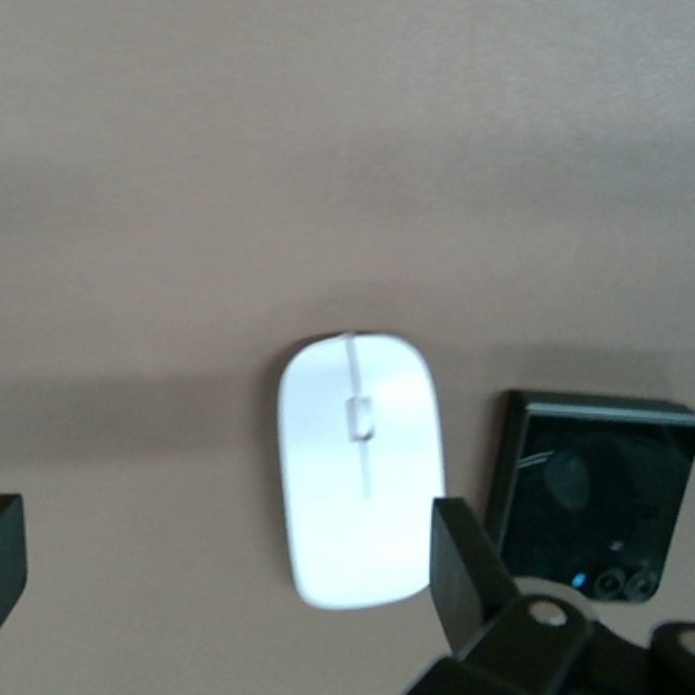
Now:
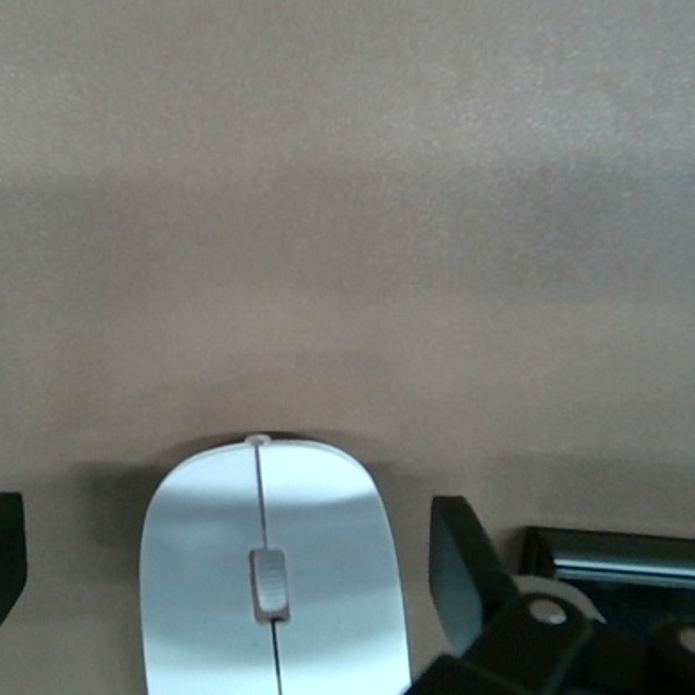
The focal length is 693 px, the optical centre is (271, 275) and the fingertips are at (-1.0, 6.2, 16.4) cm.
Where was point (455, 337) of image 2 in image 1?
[468, 265]
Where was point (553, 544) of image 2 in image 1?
[526, 397]
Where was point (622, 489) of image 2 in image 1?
[570, 365]
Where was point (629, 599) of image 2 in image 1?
[571, 428]
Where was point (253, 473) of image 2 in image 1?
[349, 353]
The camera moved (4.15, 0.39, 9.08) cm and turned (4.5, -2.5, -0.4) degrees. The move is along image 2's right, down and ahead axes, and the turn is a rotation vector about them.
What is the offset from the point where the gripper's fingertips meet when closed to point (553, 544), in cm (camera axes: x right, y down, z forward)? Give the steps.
Match in image 1: (526, 397)
Lens distortion: small
Without the rotation = (526, 397) rotated by (-4.5, 2.5, 0.4) degrees = (565, 459)
Shift in y = 459 - 544 = -85 px
Pixels from centre = 459 - 275 = 184 px
Depth = (focal length * move down - pixels from centre * move ahead) / shift = (693 * 0.39 - 184 * 9.08) / (-85) = (270.27 - 1670.72) / (-85) = -1400.45 / (-85) = 16.5 cm
Right of the camera = (x - centre x) * depth / focal length = (553 - 271) * 16.5 / 693 = 6.7 cm
Down from the camera = (y - centre y) * depth / focal length = (544 - 275) * 16.5 / 693 = 6.4 cm
From the fingertips = (right, down, depth) - fingertips = (6.7, 6.4, 16.5) - (-1.0, 6.2, 16.4) = (7.7, 0.2, 0.1) cm
Between the fingers? no
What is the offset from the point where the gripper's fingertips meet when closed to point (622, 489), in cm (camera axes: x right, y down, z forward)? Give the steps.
Match in image 1: (570, 365)
Lens distortion: small
Without the rotation = (570, 365) rotated by (-4.5, 2.5, 0.4) degrees = (610, 426)
Shift in y = 426 - 489 = -63 px
Pixels from centre = 426 - 275 = 151 px
Depth = (focal length * move down - pixels from centre * move ahead) / shift = (693 * 0.39 - 151 * 9.08) / (-63) = (270.27 - 1371.08) / (-63) = -1100.81 / (-63) = 17.5 cm
Right of the camera: about 9.0 cm
Down from the camera: about 5.5 cm
From the fingertips = (right, down, depth) - fingertips = (9.0, 5.5, 17.5) - (-1.0, 6.2, 16.4) = (10.0, -0.7, 1.1) cm
Between the fingers? no
